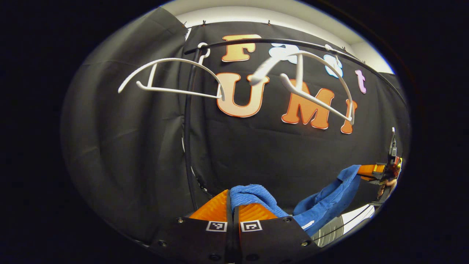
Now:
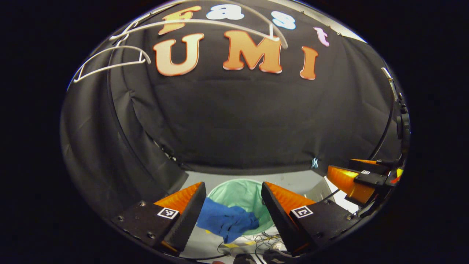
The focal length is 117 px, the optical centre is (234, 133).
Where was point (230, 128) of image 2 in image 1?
[272, 174]
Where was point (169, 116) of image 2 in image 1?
[215, 151]
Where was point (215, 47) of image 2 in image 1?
[276, 94]
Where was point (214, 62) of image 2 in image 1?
[273, 111]
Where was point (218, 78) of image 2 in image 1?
[274, 129]
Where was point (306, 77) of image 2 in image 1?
[345, 132]
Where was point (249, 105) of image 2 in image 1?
[295, 156]
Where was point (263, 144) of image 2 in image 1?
[296, 190]
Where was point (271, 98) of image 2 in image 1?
[314, 151]
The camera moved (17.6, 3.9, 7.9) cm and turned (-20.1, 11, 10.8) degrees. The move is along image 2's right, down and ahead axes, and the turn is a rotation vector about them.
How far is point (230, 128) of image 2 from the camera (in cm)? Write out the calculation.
In image 1: (272, 174)
Lens distortion: too large to triangulate
Depth ≈ 81.7 cm
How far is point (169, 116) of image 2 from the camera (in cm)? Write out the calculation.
In image 1: (215, 151)
Lens distortion: too large to triangulate
Depth ≈ 76.5 cm
